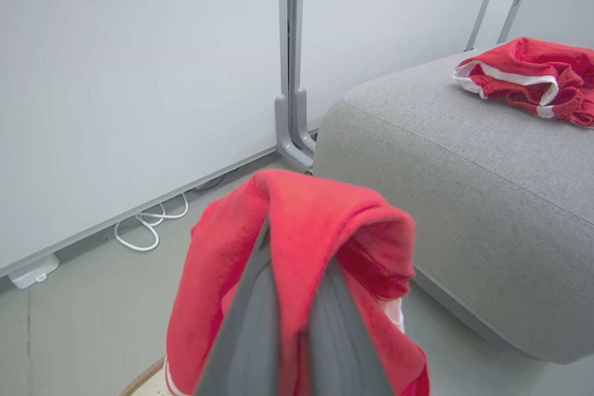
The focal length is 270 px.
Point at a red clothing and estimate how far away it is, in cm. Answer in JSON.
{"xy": [554, 78], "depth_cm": 35.7}
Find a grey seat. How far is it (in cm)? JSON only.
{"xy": [520, 187], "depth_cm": 33.1}
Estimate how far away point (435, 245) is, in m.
0.43
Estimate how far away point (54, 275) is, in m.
0.60
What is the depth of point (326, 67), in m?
0.84
